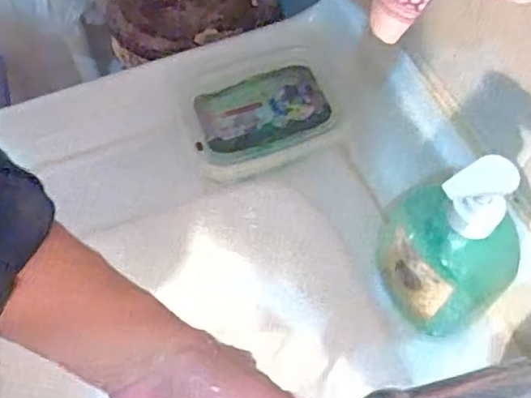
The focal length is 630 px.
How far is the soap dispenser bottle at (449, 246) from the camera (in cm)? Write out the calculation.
Edge pixels: (451, 173), (451, 335)
Actual span ≈ 11.0 cm
Span in pixels = 335 - 173 = 162 px
Depth = focal length × actual span / span in pixels = 630 × 11.0 / 162 = 42.8 cm
